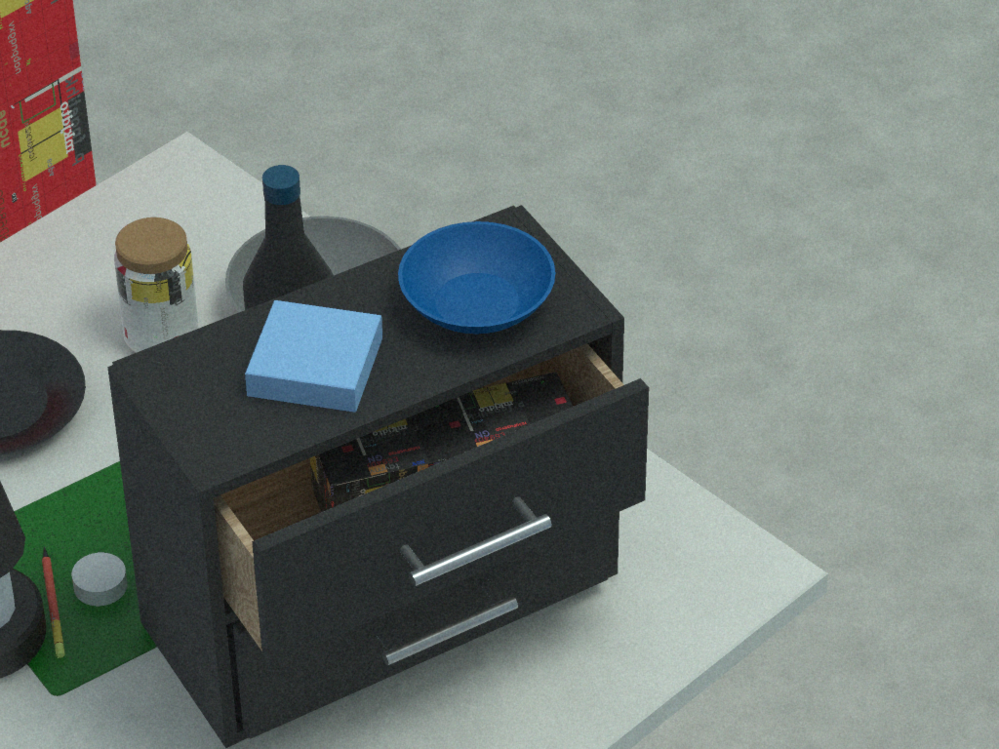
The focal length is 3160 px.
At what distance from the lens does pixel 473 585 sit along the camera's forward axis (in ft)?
8.273

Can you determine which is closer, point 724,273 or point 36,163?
point 36,163

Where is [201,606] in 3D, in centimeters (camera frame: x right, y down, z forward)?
(-22.7, 17.7, 241.0)

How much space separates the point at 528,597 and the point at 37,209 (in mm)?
904

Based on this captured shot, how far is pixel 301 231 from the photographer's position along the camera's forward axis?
2.575 meters

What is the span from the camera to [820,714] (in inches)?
140.95

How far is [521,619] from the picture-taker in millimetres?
2602

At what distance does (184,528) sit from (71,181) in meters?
0.961

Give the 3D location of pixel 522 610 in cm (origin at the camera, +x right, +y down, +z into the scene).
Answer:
(1.9, 19.2, 257.6)

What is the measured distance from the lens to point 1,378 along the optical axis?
2.807 metres

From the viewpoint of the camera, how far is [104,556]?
2630 mm

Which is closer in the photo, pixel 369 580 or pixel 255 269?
pixel 369 580

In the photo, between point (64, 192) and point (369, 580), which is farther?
point (64, 192)

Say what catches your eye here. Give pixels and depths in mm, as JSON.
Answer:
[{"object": "box", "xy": [314, 356], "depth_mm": 2369}, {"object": "cap", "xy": [99, 578], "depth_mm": 2612}]

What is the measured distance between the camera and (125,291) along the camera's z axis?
9.120 ft

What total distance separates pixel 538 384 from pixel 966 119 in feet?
6.535

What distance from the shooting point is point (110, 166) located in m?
4.284

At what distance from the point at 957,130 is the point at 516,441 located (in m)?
2.098
